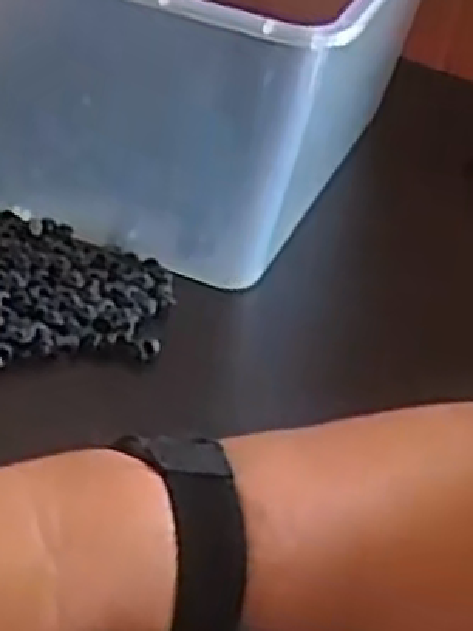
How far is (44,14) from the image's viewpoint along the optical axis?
459mm

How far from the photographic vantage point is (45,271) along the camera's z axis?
1.646ft

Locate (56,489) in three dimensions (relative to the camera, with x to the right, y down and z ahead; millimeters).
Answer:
(-46, 44, 274)

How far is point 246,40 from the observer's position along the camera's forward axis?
1.392 ft

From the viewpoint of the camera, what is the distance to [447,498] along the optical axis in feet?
1.008

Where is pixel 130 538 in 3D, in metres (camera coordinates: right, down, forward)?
(-0.026, 0.055, 0.268)

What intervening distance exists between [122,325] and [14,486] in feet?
0.686

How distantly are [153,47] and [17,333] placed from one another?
13.2 cm

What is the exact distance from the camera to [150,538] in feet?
0.888

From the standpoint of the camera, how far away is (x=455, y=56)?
81.8 cm

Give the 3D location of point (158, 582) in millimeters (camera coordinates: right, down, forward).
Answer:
(-20, 67, 269)

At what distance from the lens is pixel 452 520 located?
30.8 cm

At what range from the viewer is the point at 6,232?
1.708 feet

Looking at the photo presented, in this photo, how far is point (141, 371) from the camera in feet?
1.553
